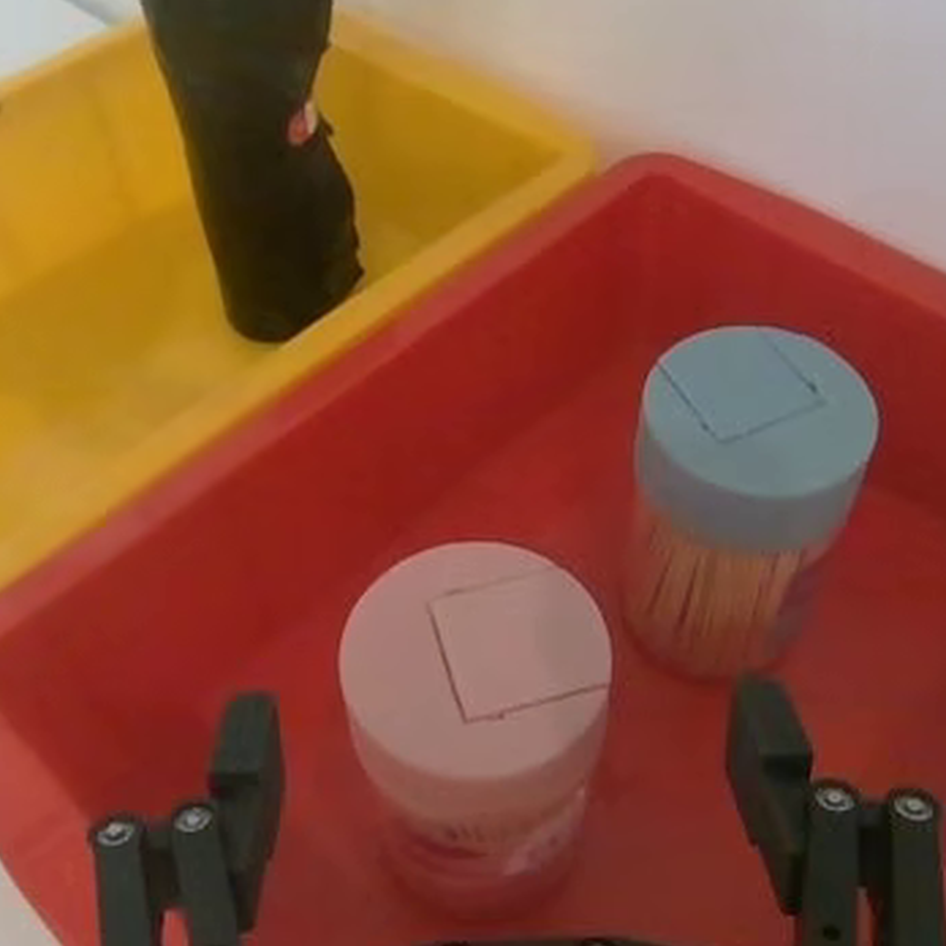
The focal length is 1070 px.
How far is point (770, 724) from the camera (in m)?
0.162
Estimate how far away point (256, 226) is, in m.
0.323
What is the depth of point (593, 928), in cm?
24.0
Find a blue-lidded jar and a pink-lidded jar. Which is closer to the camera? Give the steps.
Blue-lidded jar: at (751, 498), depth ~ 21.3 cm
Pink-lidded jar: at (477, 729), depth ~ 18.1 cm
Depths: 18.1 < 21.3
Closer: pink-lidded jar
